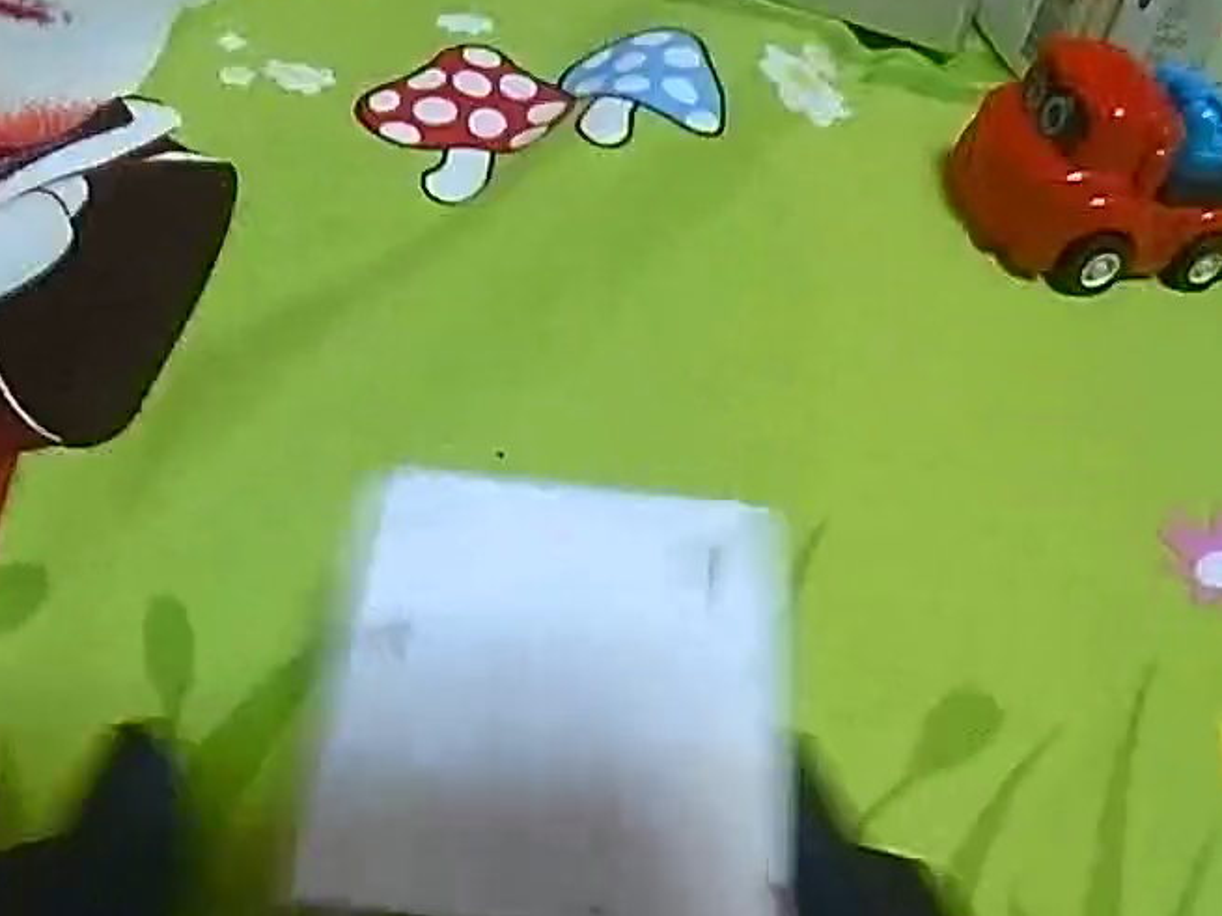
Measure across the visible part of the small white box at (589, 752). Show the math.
Real size ~ 4.1 cm
Opposite edges: (308, 722), (794, 774)
Size in pixels = sqrt((794 - 308)**2 + (774 - 722)**2) = 489 px
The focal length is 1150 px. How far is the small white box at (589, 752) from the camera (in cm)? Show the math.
Distance from the camera = focal length * real size / size in pixels = 1150 * 4.1 / 489 = 9.6 cm
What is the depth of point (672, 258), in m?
0.169
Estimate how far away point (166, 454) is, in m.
0.148
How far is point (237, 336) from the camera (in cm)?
15.9
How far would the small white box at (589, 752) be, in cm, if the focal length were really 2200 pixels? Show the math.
Distance from the camera = focal length * real size / size in pixels = 2200 * 4.1 / 489 = 18.4 cm
